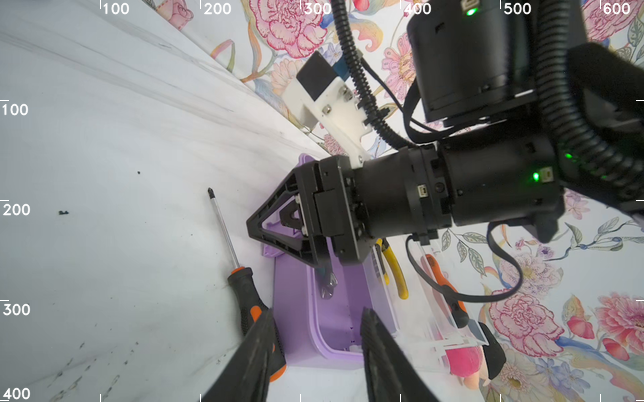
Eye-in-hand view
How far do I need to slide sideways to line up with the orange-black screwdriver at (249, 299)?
My estimate is 2.6 inches to the left.

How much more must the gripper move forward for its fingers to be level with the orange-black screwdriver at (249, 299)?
The orange-black screwdriver at (249, 299) is 3.7 inches ahead.

